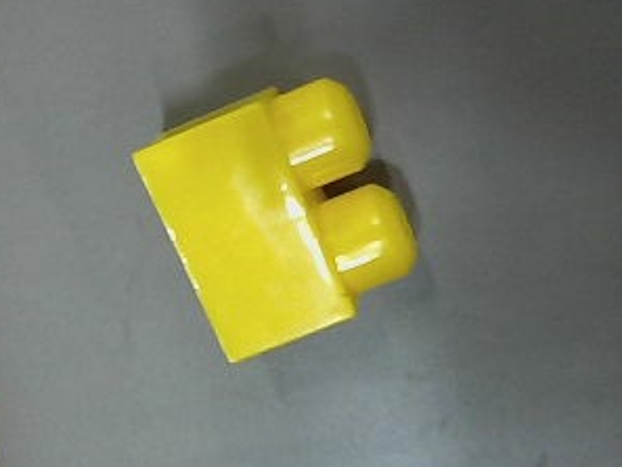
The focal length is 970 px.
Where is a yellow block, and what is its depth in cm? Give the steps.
Position in the image: (279, 256)
Edge pixels: (234, 106), (329, 325)
Apparent size = √((329 - 234)² + (325 - 106)²) = 239 px
Physical size ≈ 6.2 cm
Depth = focal length · physical size / apparent size = 970 · 6.2 / 239 = 25.2 cm
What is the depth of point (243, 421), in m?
0.295
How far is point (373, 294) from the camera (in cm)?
28.4
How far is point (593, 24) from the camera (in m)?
0.263
